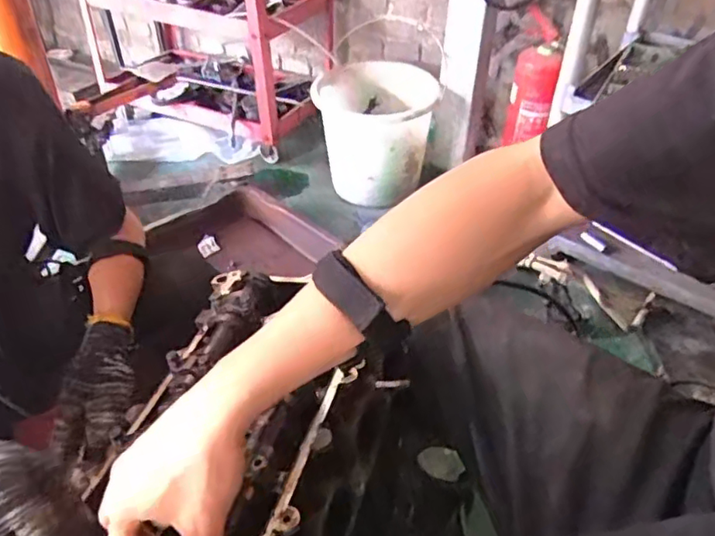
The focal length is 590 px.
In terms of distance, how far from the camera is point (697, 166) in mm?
287

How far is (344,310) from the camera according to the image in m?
0.33

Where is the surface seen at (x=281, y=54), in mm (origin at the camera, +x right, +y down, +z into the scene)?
(-272, -766, 2134)

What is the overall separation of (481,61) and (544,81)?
19.3 centimetres

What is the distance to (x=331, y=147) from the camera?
171.6cm

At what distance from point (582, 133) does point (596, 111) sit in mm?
14

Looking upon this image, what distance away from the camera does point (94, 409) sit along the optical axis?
614 mm

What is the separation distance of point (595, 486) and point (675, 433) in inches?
2.93

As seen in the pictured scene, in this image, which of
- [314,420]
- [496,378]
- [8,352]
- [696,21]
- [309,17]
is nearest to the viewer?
[314,420]

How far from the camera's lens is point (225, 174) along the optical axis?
1.66 m

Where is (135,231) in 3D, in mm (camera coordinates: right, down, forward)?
(-303, -49, 811)

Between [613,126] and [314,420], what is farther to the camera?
[314,420]

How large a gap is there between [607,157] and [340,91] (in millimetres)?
1463

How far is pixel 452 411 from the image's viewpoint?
1.849 feet

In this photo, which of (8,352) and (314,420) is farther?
(8,352)

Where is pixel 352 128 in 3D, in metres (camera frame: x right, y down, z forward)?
(-0.014, -0.367, 1.571)

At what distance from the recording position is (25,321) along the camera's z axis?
2.600 ft

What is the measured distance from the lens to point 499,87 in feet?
5.84

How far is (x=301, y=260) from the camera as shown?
167.4 cm

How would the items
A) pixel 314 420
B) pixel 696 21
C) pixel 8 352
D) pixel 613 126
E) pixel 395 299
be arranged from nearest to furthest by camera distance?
pixel 613 126
pixel 395 299
pixel 314 420
pixel 8 352
pixel 696 21

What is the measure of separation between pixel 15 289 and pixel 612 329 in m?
1.17

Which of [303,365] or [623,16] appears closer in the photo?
[303,365]

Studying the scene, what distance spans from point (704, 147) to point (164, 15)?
5.930 ft
